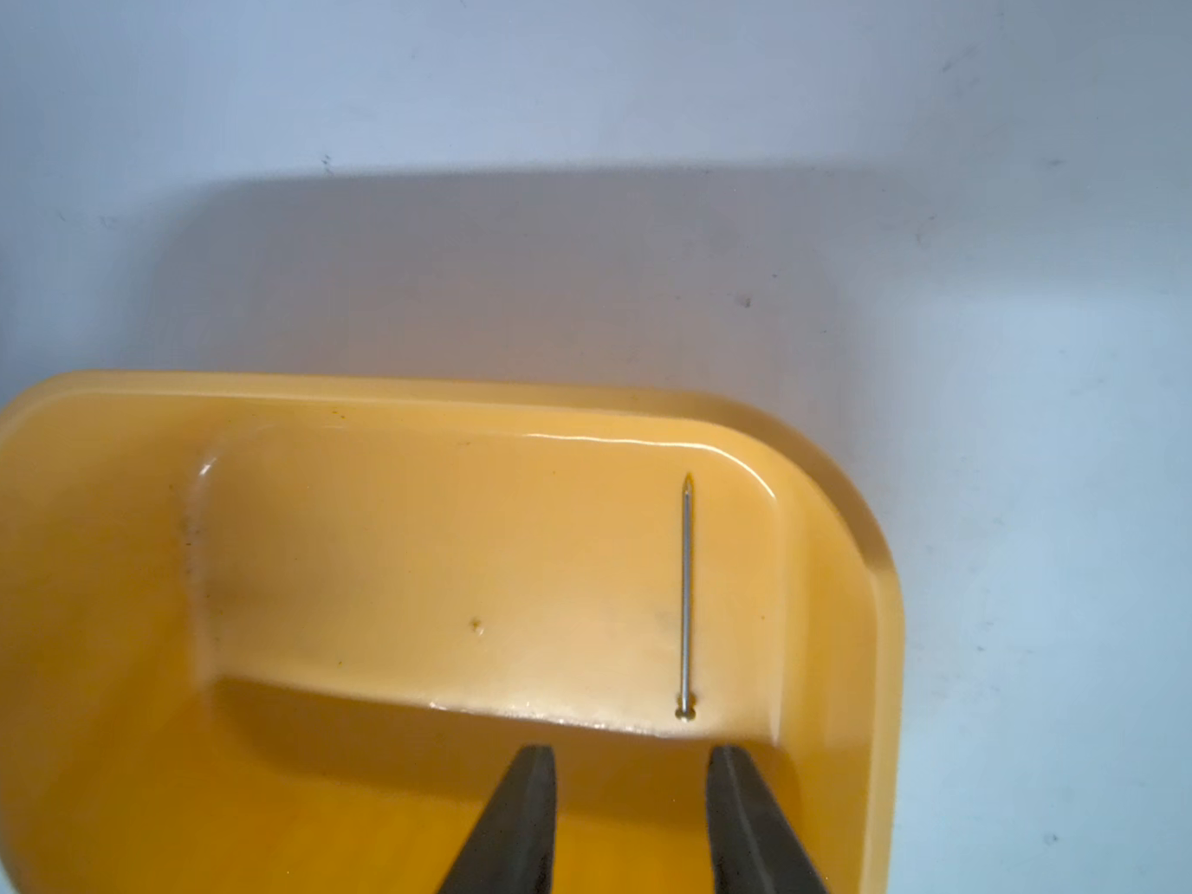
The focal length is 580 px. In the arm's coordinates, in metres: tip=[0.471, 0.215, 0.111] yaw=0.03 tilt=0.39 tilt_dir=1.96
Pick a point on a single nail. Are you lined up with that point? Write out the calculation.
Single nail: pixel (684, 593)
Going straight down, the gripper lands at: (675, 578)
Offset right in the image ≈ 0.003 m
Offset up in the image ≈ -0.004 m
Image right, in the arm's axes = (cos(yaw), sin(yaw)) = (cos(0.03), sin(0.03)) = (1.000, 0.030)
Image up, in the arm's axes = (-sin(yaw), cos(yaw)) = (-0.030, 1.000)
Move = offset right * image right + offset up * image up = 0.003 * (1.000, 0.030) + (-0.004) * (-0.030, 1.000) = (0.003, -0.004) m
Target = tip + move = (0.471, 0.215) + (0.003, -0.004) = (0.474, 0.211) m
Distance to move = sqrt(0.003^2 + (-0.004)^2) = 0.005 m
Lined up (within 0.02 m)? 0.005 < 0.02, so yes
